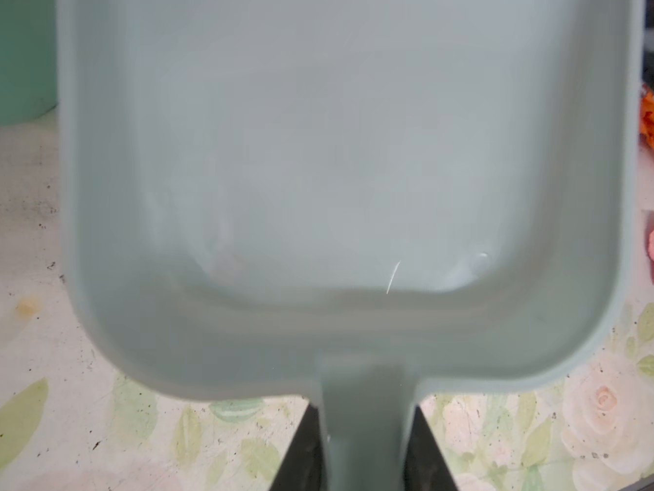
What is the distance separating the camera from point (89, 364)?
24.4 centimetres

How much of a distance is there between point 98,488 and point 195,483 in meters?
0.057

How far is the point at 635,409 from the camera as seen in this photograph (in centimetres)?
33.6

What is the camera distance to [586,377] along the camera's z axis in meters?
0.327

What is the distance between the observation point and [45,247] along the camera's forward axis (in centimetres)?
24.7

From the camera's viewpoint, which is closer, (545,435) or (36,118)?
(36,118)

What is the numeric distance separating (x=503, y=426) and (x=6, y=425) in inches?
14.56

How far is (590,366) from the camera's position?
33.0cm

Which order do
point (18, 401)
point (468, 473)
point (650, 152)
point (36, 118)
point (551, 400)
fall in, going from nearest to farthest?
point (18, 401), point (36, 118), point (468, 473), point (551, 400), point (650, 152)

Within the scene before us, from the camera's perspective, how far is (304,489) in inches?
2.80

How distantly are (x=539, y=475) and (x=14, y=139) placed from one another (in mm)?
500

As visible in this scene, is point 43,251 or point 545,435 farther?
point 545,435

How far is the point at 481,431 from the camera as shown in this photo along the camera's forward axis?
29.5 centimetres

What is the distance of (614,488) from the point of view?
0.318 m

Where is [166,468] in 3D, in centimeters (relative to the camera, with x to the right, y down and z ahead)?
(-10.6, 13.9, 24.5)

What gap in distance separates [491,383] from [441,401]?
254 millimetres

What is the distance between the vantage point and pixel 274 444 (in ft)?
0.853

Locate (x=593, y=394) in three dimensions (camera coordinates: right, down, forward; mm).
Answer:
(281, 147, 327)

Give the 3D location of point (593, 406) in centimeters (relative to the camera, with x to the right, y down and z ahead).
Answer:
(27.9, 15.7, 32.5)

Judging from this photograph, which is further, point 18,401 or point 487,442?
point 487,442

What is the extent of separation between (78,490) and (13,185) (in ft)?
0.628

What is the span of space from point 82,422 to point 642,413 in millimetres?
517

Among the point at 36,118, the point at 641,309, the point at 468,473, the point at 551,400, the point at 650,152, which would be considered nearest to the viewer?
the point at 36,118
